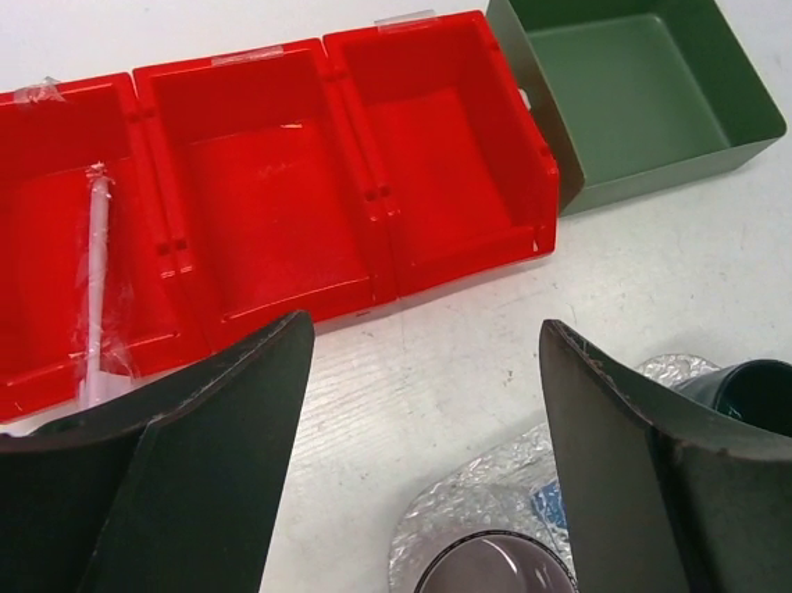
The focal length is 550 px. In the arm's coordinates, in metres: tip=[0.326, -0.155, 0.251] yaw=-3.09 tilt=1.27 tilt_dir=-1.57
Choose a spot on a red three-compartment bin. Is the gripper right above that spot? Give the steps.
Red three-compartment bin: pixel (278, 189)
Spot straight below the gripper: (374, 419)
Error right in the image ≈ -0.082 m
Error up in the image ≈ 0.161 m
Image right, in the arm's axes = (cos(yaw), sin(yaw)) = (cos(-3.09), sin(-3.09)) = (-0.999, -0.052)
Image up, in the arm's axes = (-sin(yaw), cos(yaw)) = (0.052, -0.999)
Move = error right · image right + error up · image up = -0.082 · (-0.999, -0.052) + 0.161 · (0.052, -0.999) = (0.090, -0.157) m
Target = tip + move = (0.326, -0.155) + (0.090, -0.157) = (0.416, -0.312) m
Distance to move = √(0.090² + (-0.157)²) = 0.181 m
Lined up (within 0.02 m)? 0.181 ≥ 0.02, so no
